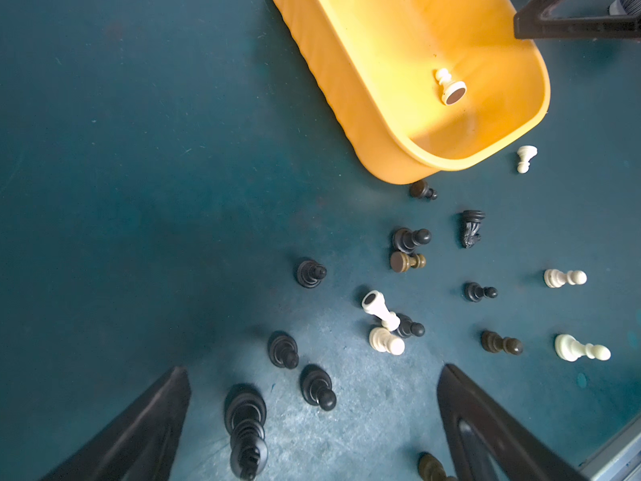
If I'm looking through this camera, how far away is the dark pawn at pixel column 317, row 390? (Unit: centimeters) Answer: 16.5
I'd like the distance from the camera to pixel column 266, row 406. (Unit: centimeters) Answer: 17.5
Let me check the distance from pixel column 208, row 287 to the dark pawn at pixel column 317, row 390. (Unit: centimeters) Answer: 9.1
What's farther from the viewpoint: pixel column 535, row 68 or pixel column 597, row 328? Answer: pixel column 597, row 328
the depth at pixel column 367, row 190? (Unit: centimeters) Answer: 22.4
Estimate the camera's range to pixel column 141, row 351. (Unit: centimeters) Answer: 15.9
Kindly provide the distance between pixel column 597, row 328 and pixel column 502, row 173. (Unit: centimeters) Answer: 16.6
